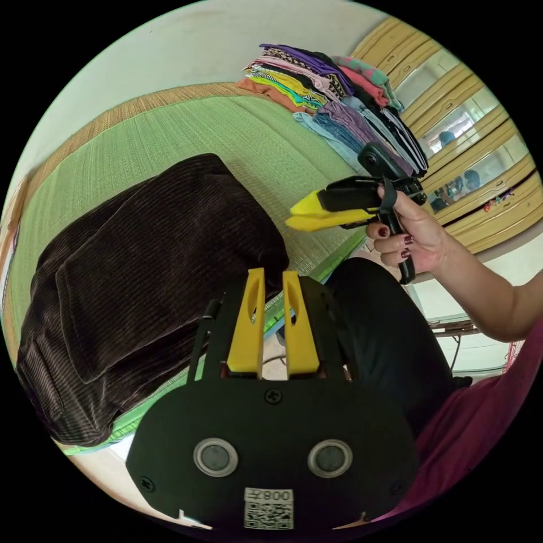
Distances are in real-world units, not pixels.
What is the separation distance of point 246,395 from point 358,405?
0.136 feet

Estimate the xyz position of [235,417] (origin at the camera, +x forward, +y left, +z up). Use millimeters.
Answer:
(40, 13, -47)

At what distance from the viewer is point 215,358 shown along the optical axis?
65 mm

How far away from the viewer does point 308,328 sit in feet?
0.262

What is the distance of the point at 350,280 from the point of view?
363 mm

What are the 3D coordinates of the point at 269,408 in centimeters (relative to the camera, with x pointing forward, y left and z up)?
(4.4, 0.1, -4.4)

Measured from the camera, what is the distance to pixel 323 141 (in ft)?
1.854

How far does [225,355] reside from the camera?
0.067 m

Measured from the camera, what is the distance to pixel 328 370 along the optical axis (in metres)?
0.061

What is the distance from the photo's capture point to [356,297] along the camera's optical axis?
1.101 feet

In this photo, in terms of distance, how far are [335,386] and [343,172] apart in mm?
744

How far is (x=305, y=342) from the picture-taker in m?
0.073

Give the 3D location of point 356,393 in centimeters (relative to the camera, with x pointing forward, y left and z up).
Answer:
(4.5, -3.1, -4.3)

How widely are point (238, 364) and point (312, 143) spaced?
790 mm

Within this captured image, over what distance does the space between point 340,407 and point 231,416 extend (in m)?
0.038

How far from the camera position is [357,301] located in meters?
0.331
